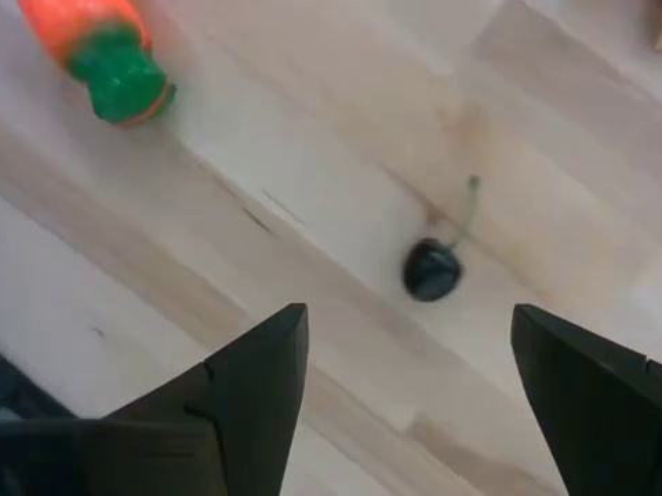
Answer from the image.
[request] Figure out the distance from the fingertips to the dark small fruit.
1: 0.068 m 2: 0.032 m
[reply] 1
